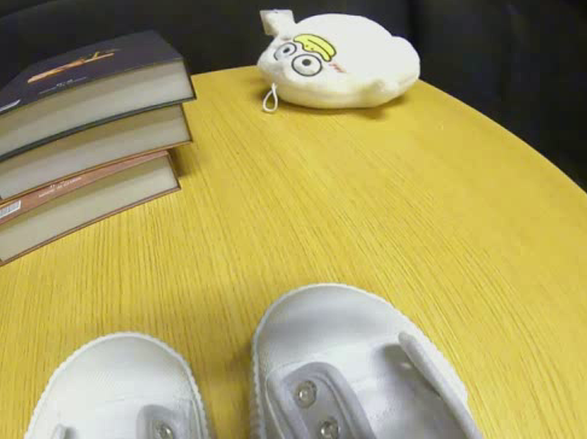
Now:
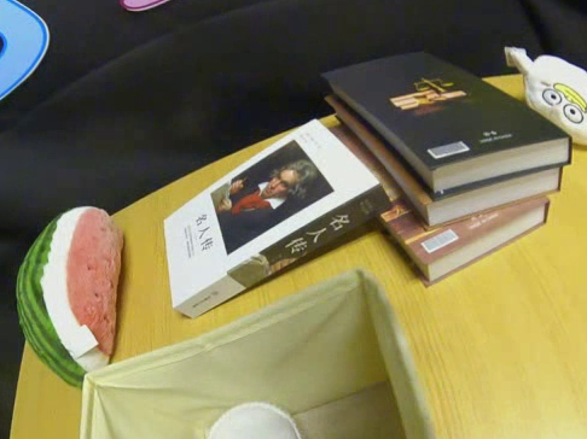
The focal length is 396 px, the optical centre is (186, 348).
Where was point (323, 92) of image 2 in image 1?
hidden
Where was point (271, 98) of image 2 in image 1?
hidden
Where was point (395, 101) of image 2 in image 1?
[33, 77]
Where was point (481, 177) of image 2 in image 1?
[41, 135]
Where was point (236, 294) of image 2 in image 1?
out of view
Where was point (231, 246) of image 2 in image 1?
out of view
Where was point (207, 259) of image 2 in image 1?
out of view
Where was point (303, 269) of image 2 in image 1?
out of view
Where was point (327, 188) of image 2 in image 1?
out of view
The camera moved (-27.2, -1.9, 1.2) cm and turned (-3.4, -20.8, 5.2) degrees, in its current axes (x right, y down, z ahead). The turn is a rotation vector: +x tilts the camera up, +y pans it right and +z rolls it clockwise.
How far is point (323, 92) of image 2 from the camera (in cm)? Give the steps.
Same point in image 1: hidden, so can't triangulate
Depth ≈ 50.7 cm
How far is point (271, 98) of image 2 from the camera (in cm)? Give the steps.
Same point in image 1: hidden, so can't triangulate
Depth ≈ 52.8 cm
